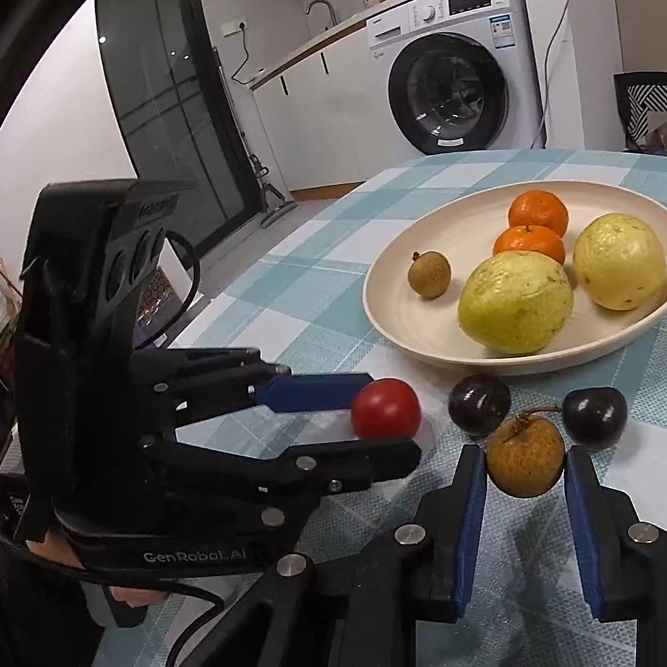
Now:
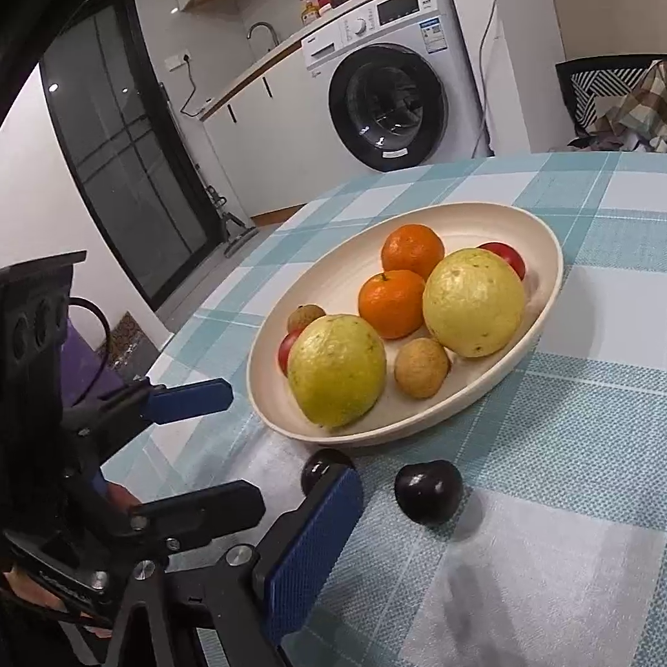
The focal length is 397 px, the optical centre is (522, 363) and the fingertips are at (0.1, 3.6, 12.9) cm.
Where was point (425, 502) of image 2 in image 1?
[599, 424]
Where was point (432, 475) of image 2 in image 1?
[604, 401]
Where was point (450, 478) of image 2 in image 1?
[620, 405]
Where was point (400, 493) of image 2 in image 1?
[569, 416]
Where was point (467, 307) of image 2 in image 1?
[630, 261]
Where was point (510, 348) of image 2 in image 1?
[658, 303]
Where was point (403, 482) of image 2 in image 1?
[571, 405]
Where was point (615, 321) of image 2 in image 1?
out of view
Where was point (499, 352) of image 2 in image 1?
[642, 307]
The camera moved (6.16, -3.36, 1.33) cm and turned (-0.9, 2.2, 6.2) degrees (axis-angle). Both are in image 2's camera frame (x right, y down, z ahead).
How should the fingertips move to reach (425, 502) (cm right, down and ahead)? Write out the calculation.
In image 1: (599, 424)
Lens distortion: small
Corrected for the turn = (599, 424) rotated by (0.9, -2.2, -6.2) degrees = (589, 409)
Parallax in x = 589 − 425 = 164 px
Pixels from centre = 589 − 522 = 67 px
Depth = (focal length × move right − pixels from centre × move ahead) / parallax = (397 × 6.16 − 67 × 1.33) / 164 = (2445.52 − 89.11) / 164 = 2356.41 / 164 = 14.4 cm
Right of the camera ≈ -3.8 cm
Down from the camera ≈ 5.4 cm
From the fingertips = (right, down, depth) − fingertips = (-3.8, 5.4, 14.4) − (0.1, 3.6, 12.9) = (-3.9, 1.8, 1.5) cm
Between the fingers? no
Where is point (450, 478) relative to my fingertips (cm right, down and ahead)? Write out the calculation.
In image 1: (620, 405)
Lens distortion: small
Corrected for the turn = (620, 405) rotated by (0.9, -2.2, -6.2) degrees = (607, 388)
Parallax in x = 607 − 450 = 157 px
Pixels from centre = 607 − 522 = 85 px
Depth = (focal length × move right − pixels from centre × move ahead) / parallax = (397 × 6.16 − 85 × 1.33) / 157 = (2445.52 − 113.05) / 157 = 2332.47 / 157 = 14.9 cm
Right of the camera ≈ -2.8 cm
Down from the camera ≈ 4.5 cm
From the fingertips = (right, down, depth) − fingertips = (-2.8, 4.5, 14.9) − (0.1, 3.6, 12.9) = (-2.9, 0.9, 2.0) cm
Between the fingers? no
